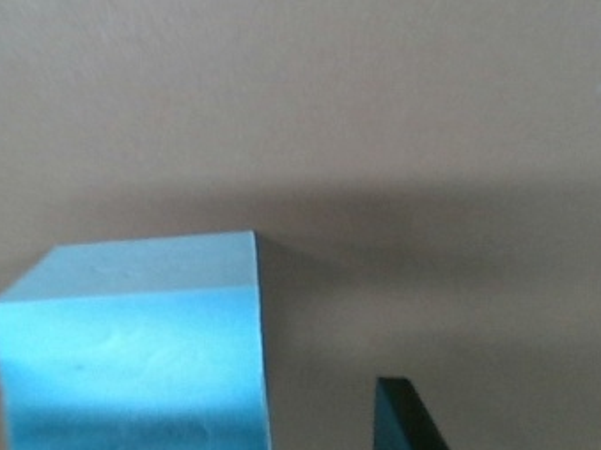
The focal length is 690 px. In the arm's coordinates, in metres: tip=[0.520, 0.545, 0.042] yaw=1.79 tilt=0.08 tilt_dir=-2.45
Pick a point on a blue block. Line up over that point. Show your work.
Blue block: pixel (133, 394)
Going straight down, the gripper lands at: (179, 390)
Error right in the image: about -0.008 m
Error up in the image: about 0.007 m
Image right, in the arm's axes = (cos(yaw), sin(yaw)) = (cos(1.79), sin(1.79)) = (-0.217, 0.976)
Image up, in the arm's axes = (-sin(yaw), cos(yaw)) = (-0.976, -0.217)
Move = error right * image right + error up * image up = -0.008 * (-0.217, 0.976) + 0.007 * (-0.976, -0.217) = (-0.005, -0.009) m
Target = tip + move = (0.520, 0.545) + (-0.005, -0.009) = (0.515, 0.536) m
Distance to move = sqrt((-0.005)^2 + (-0.009)^2) = 0.010 m
Lined up to begin with (within 0.02 m)? 0.010 < 0.02, so yes
